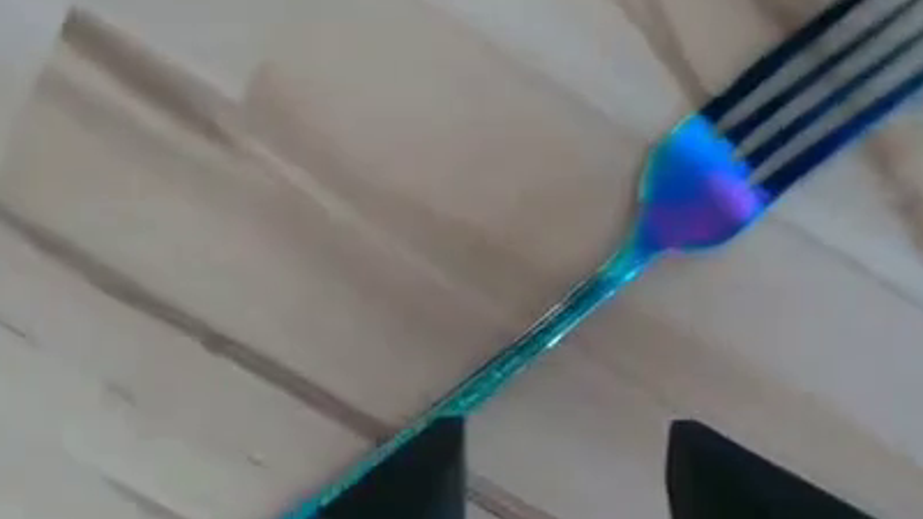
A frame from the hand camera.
Prompt: From the wrist cam's point of view, where is the iridescent fork near (693, 204) relative to the gripper's aim, horizontally and vertically? No need to be exact. Answer in a sentence.
Response: Depth aside, aligning with the iridescent fork near (693, 204) needs a move of 3 cm right and 2 cm up.

Prompt: How far does the TCP still need to travel forward to reach the level of the iridescent fork near (693, 204)? No need to be exact. Answer in a sentence.
Response: Ignoring sideways offset, the iridescent fork near (693, 204) is ahead of the fingertips along the gripper's pointing direction by 6 cm.

